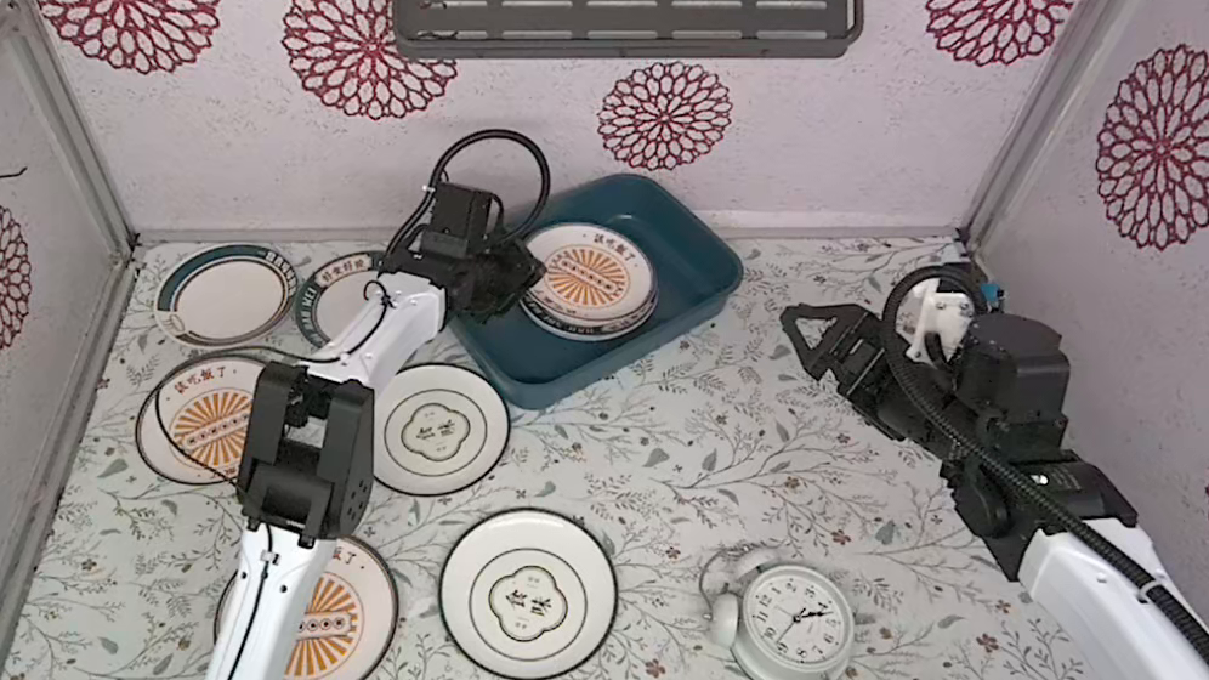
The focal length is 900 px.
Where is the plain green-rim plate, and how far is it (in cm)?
(219, 292), 117.8 cm
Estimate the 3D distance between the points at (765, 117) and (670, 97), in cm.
12.9
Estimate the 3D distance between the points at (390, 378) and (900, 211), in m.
0.85
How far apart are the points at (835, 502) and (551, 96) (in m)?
0.59
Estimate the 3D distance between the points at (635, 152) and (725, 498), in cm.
47.6
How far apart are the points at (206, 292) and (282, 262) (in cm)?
10.3
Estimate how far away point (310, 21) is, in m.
1.04
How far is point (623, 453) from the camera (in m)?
1.02
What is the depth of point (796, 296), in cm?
118.9
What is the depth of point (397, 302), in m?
0.82
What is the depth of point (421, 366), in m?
1.09
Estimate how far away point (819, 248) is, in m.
1.23
